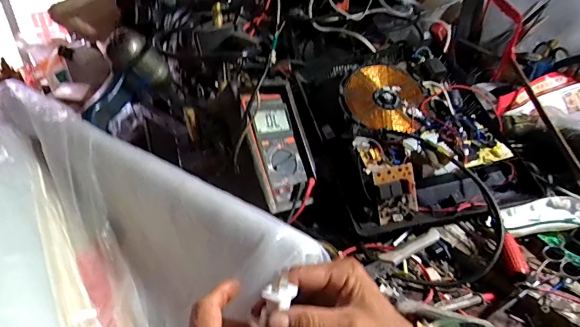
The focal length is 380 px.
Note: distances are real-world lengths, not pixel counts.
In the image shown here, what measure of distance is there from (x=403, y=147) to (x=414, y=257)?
0.533 feet

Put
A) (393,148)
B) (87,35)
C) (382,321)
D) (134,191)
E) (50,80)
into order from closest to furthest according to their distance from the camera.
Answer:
(382,321)
(134,191)
(393,148)
(87,35)
(50,80)

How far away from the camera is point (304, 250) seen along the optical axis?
35.7cm

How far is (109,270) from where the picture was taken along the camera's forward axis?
42.3cm

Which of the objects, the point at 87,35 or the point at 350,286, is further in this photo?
the point at 87,35

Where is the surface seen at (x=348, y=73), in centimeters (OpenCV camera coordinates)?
(10.3, -15.7, 66.4)

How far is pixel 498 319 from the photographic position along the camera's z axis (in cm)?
43.5

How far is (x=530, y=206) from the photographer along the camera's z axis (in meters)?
0.530

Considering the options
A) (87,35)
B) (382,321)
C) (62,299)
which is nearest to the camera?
(382,321)

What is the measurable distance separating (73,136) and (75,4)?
1235mm

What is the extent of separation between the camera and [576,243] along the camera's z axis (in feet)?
1.533

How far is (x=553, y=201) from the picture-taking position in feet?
1.725

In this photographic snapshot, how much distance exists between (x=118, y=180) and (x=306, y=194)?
0.844 feet

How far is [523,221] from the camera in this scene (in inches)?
20.69

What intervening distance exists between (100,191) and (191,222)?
136 mm

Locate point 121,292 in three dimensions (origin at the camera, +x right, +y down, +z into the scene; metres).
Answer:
(-0.178, 0.136, 0.401)

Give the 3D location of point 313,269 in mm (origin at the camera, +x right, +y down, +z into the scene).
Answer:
(19, 85, 305)

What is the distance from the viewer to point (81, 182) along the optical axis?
1.510ft

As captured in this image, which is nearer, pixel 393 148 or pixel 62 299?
pixel 62 299

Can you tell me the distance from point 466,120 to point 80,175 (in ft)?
1.874

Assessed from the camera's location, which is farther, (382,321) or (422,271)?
(422,271)

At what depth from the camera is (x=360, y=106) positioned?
632 millimetres

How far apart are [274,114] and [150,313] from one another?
33.5 centimetres
